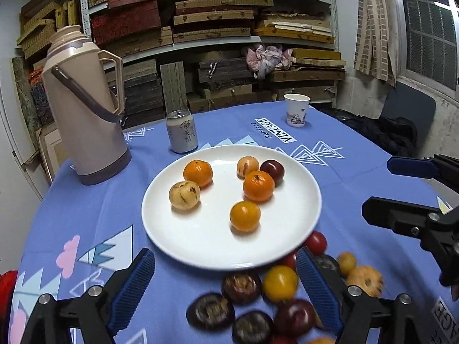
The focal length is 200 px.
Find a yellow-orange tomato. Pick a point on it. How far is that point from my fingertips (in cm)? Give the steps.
Where the fingertips would meet: at (225, 248), depth ≈ 13.1 cm
Yellow-orange tomato: at (258, 184), depth ≈ 27.8 cm
Ahead = object depth - fingertip depth = 27.8 - 13.1 = 14.7 cm
Right of the fingertips ≈ 4.5 cm
Down from the fingertips ≈ -5.0 cm
Straight-line distance = √(ahead² + right² + down²) = √(14.7² + 4.5² + (-5.0)²) = 16.2 cm
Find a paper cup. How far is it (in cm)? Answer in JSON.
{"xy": [296, 102], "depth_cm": 46.9}
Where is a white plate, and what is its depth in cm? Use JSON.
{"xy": [198, 237], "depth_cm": 25.7}
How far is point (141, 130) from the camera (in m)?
0.58
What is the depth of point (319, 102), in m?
1.42
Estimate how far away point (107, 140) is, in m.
0.38
